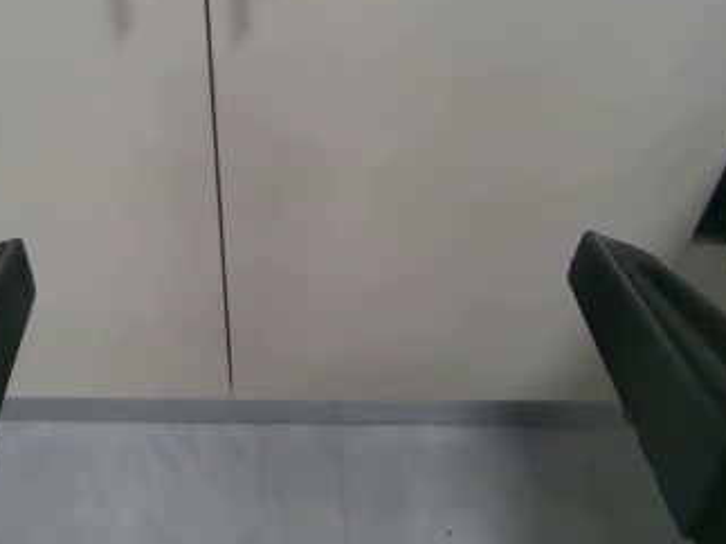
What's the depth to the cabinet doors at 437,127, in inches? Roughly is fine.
The cabinet doors at 437,127 sits about 24in away.
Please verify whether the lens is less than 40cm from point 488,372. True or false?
false
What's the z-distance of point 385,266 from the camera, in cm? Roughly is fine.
About 70cm from the camera.
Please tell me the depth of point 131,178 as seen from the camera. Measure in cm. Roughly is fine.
The depth is 60cm.
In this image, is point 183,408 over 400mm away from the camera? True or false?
true
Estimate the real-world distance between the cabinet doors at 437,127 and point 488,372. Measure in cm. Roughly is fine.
Roughly 32cm.
